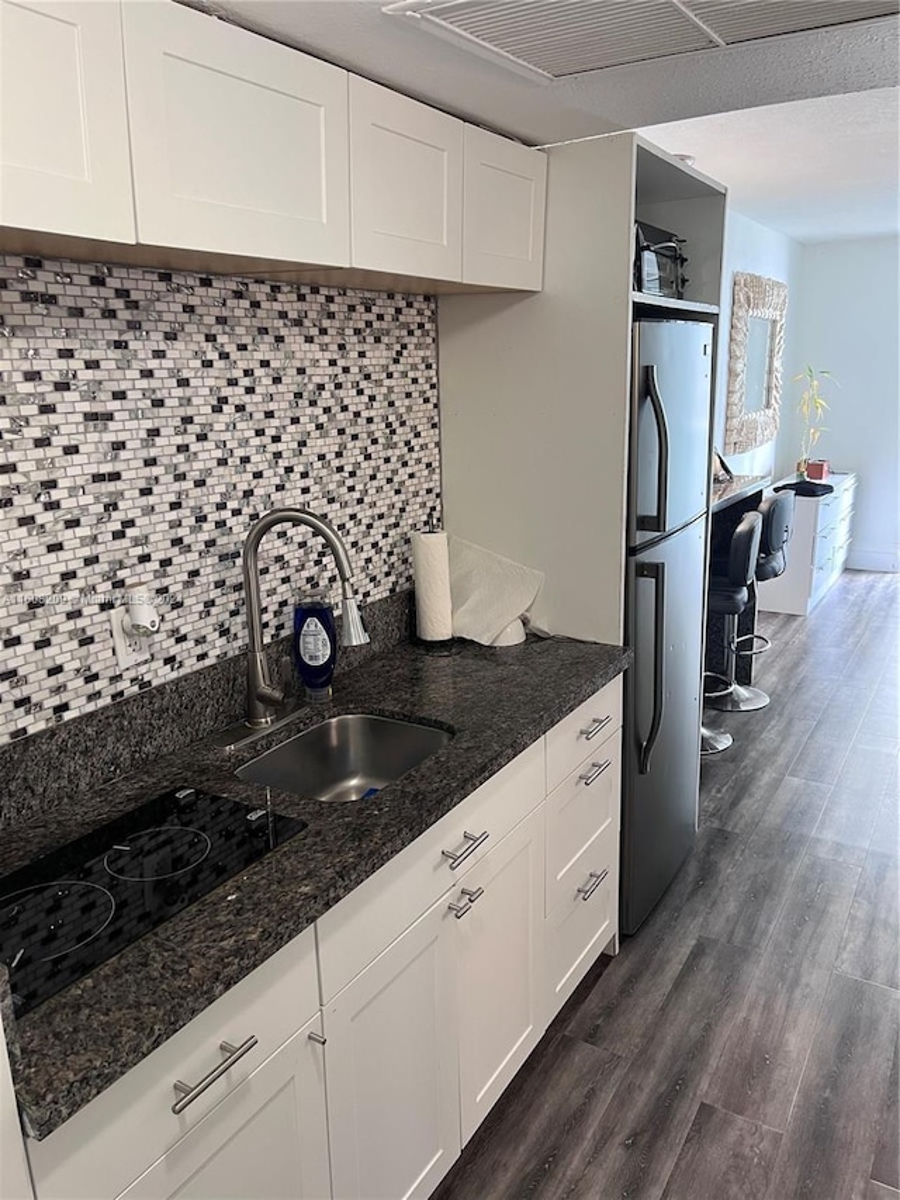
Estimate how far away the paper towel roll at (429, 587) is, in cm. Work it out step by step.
Opposite edges: (429, 532), (435, 643)
Actual span ≈ 29.5 cm
Span in the image = √((435 − 429)² + (643 − 532)²) = 111 px
Focal length ≈ 920 px
Distance from the camera = focal length × actual span ÷ span in the image = 920 × 29.5 ÷ 111 = 244.5 cm
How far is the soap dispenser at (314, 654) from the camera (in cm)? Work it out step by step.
Opposite edges: (314, 594), (314, 699)
Actual span ≈ 23.5 cm
Span in the image = 699 − 594 = 105 px
Distance from the camera = focal length × actual span ÷ span in the image = 920 × 23.5 ÷ 105 = 205.9 cm
